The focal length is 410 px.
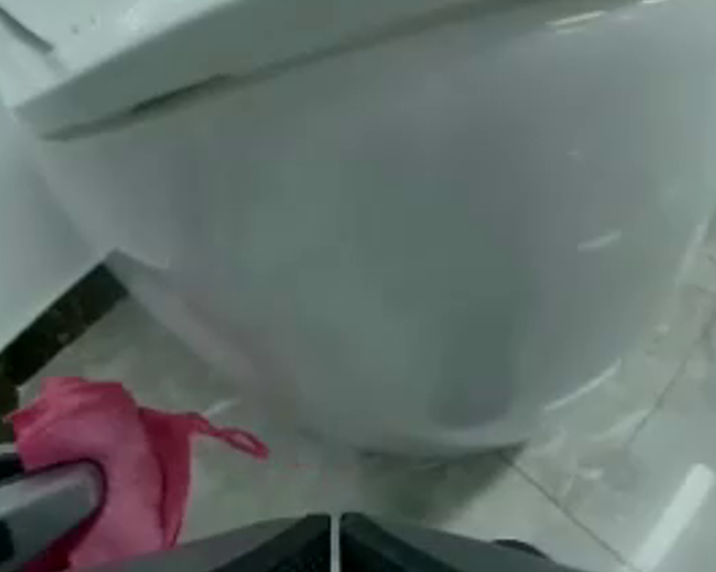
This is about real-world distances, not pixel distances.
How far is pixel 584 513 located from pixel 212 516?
406mm

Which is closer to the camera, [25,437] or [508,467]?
[25,437]

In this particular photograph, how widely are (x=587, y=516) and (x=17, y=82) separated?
605 mm

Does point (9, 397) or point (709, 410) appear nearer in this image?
point (709, 410)

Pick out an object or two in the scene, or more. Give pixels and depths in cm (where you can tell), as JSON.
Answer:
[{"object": "bowl", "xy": [421, 185]}, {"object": "red cloth", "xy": [101, 456], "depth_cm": 17.4}]

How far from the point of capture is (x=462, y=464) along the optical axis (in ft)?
1.27

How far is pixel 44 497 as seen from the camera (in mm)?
137

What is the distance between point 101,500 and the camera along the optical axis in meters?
0.17

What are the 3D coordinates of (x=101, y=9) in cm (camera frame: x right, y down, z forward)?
(-22.3, -25.2, 29.6)

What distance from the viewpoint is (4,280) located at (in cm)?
61.0

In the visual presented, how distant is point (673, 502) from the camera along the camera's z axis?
0.30m

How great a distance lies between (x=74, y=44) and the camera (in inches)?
11.12

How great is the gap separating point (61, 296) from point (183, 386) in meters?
0.36

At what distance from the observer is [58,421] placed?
0.544 feet

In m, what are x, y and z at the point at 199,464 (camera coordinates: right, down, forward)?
(-0.205, 0.229, 0.474)

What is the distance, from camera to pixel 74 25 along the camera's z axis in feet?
0.95

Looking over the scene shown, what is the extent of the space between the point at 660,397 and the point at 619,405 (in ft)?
0.15

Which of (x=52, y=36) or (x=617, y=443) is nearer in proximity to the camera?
(x=52, y=36)
